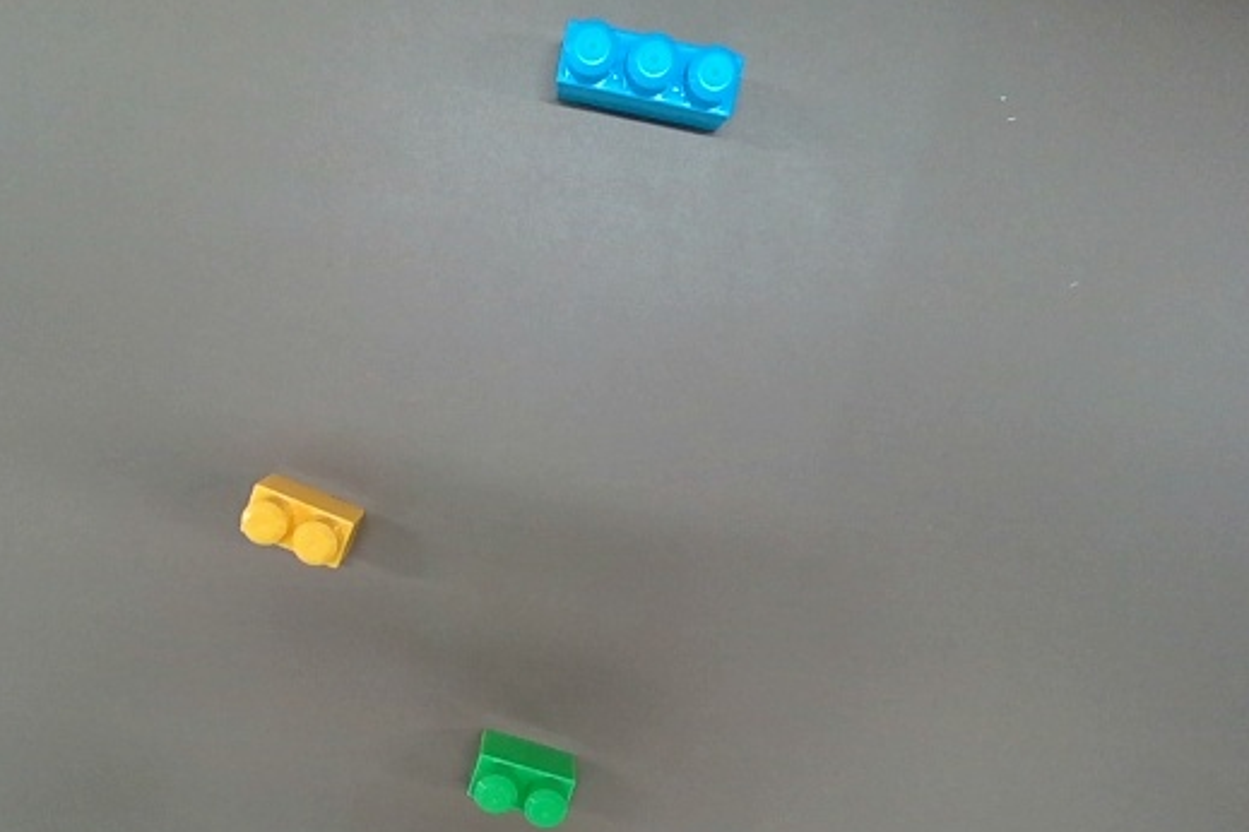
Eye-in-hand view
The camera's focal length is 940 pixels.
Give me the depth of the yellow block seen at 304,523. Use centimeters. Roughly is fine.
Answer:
The yellow block seen at 304,523 sits 54 cm from the camera.
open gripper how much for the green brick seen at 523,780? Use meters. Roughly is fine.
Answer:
A grasp on the green brick seen at 523,780 requires a jaw opening of about 0.06 m.
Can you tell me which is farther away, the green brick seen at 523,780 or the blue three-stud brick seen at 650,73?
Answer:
Between the green brick seen at 523,780 and the blue three-stud brick seen at 650,73, the object deeper in the scene is the green brick.
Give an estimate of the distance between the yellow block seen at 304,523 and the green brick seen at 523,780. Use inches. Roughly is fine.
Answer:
The distance of the yellow block seen at 304,523 from the green brick seen at 523,780 is about 8 in.
